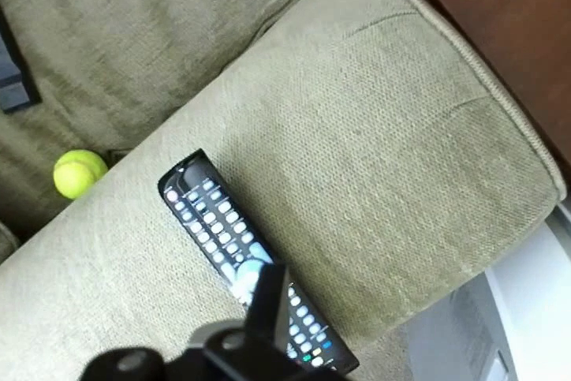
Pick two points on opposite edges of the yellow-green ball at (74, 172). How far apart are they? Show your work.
Physical size ≈ 6.1 cm
Edge pixels: (56, 189), (96, 153)
Size in pixels = √((96 - 56)² + (189 - 153)²) = 54 px
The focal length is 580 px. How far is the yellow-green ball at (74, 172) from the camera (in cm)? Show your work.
Distance from the camera = focal length · physical size / size in pixels = 580 · 6.1 / 54 = 65.5 cm
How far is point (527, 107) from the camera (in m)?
0.55
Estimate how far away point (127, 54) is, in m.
0.68
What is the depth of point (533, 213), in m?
0.47
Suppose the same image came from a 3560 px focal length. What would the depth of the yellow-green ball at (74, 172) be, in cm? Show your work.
Distance from the camera = focal length · physical size / size in pixels = 3560 · 6.1 / 54 = 402.1 cm
